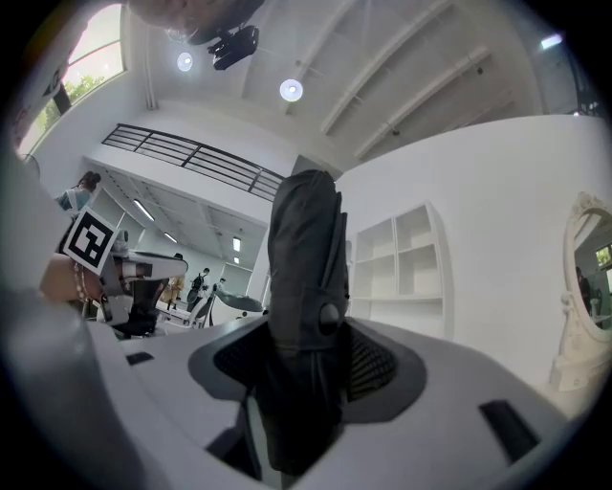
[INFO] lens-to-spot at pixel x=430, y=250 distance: 78cm
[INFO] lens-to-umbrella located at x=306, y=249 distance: 10cm
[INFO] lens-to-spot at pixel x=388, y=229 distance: 123cm
